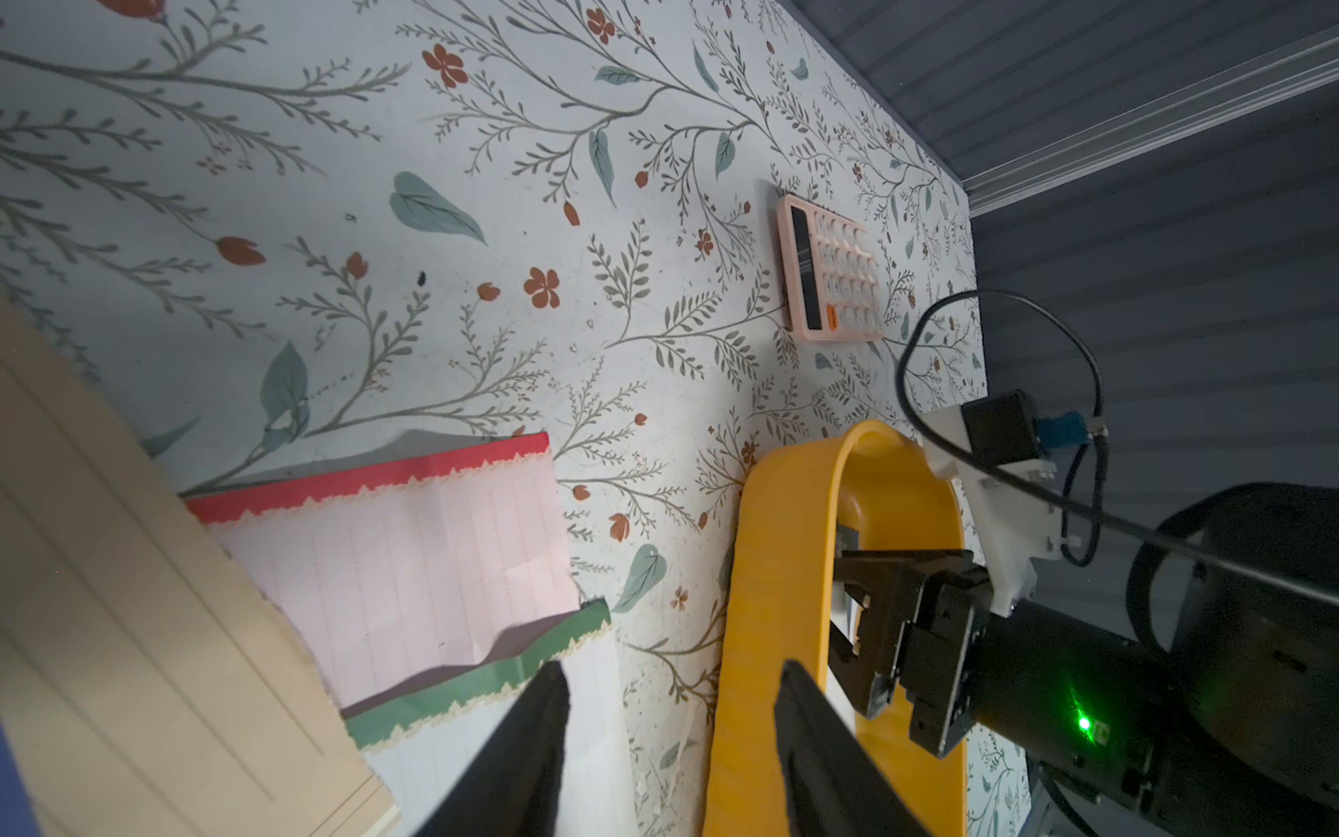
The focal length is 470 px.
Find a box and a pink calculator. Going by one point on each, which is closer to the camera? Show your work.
Box: pixel (784, 551), depth: about 21.2 cm
Pink calculator: pixel (829, 267), depth: about 31.8 cm
Depths: 21.2 < 31.8
Closer to the camera: box
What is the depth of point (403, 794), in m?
0.141
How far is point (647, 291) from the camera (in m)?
0.228
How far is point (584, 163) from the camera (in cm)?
21.1
